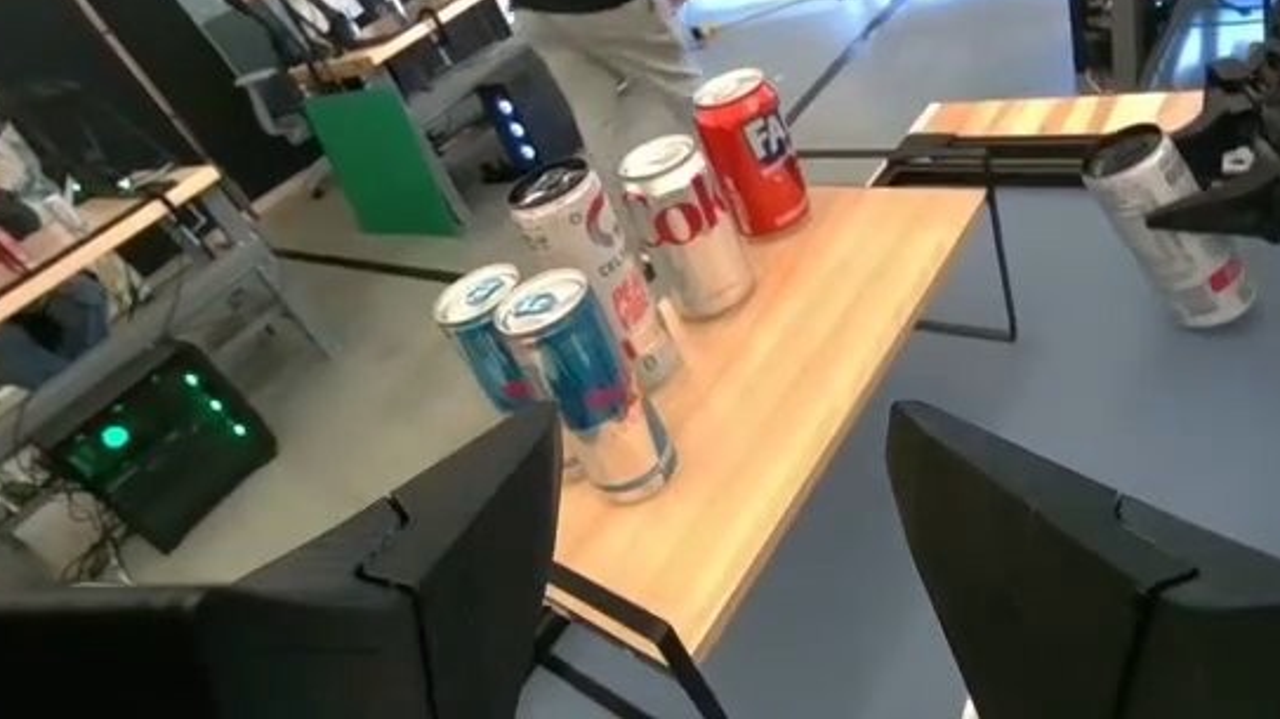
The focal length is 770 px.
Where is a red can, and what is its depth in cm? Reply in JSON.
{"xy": [743, 128], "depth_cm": 48.1}
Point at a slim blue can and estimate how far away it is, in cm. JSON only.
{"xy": [548, 317], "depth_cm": 34.0}
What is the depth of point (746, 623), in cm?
49.2
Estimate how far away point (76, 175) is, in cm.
180.0
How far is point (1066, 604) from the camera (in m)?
0.067
